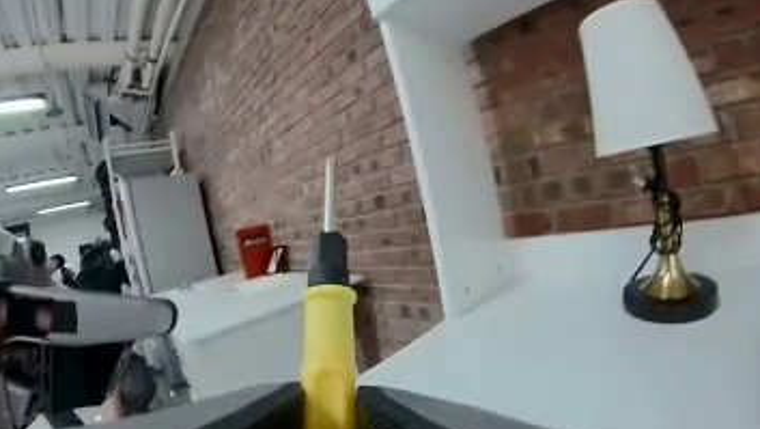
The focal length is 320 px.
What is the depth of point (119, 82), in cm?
255.9
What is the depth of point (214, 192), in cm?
225.0
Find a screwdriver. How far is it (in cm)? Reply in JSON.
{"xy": [326, 419], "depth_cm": 10.2}
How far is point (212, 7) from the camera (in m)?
1.74
